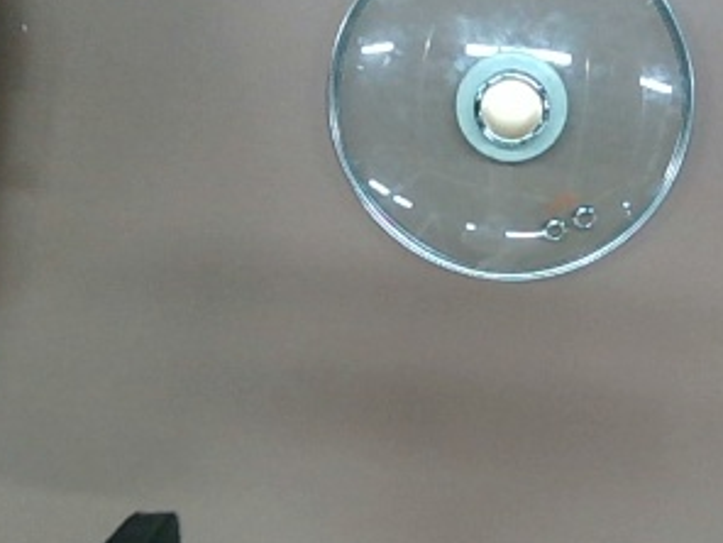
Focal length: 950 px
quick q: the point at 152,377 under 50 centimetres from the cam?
No.
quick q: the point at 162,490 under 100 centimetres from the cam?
Yes.
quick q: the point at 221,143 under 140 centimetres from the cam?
Yes.
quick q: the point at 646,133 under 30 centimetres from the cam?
No.
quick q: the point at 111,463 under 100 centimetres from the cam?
Yes.
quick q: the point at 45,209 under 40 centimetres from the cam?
No.
